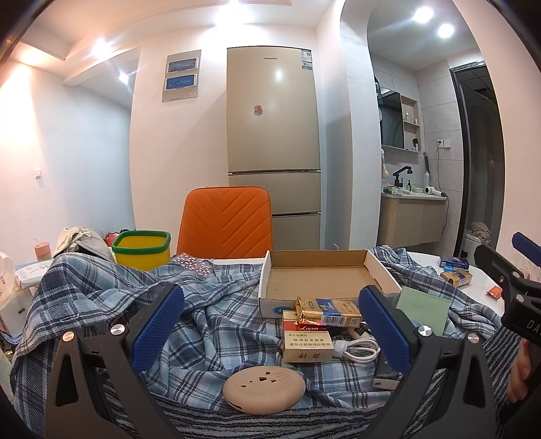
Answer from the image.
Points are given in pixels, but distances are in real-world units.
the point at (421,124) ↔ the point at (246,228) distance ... 2.22 m.
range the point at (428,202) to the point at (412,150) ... 0.64 m.
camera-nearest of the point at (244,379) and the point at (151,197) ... The point at (244,379).
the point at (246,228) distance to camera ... 0.72 m.
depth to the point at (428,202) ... 1.34 m.
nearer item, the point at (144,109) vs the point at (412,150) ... The point at (144,109).
